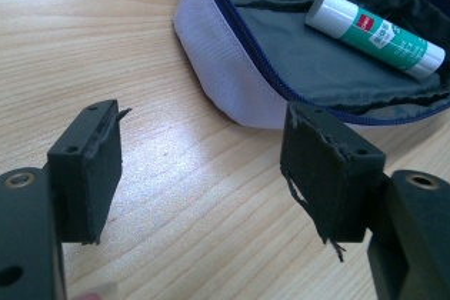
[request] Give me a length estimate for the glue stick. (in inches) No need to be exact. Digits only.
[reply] 4
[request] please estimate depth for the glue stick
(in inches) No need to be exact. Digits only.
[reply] 8
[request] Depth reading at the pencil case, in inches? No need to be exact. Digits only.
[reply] 6
